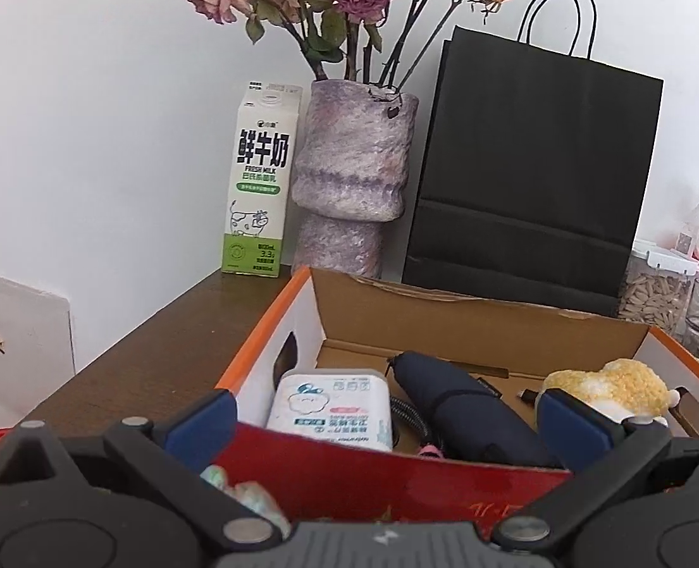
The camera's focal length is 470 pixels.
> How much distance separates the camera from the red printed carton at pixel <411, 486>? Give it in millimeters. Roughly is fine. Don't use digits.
One hundred eighty-one millimetres
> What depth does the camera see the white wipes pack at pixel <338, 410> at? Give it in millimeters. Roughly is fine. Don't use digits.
Two hundred thirty-one millimetres
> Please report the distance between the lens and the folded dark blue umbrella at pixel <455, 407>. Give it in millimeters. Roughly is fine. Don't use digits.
Two hundred seventy millimetres
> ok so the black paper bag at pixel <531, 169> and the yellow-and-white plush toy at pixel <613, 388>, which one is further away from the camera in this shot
The black paper bag
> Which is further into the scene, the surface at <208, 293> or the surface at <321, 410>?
The surface at <208, 293>
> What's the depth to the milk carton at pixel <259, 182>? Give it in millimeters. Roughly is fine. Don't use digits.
Five hundred thirty-five millimetres
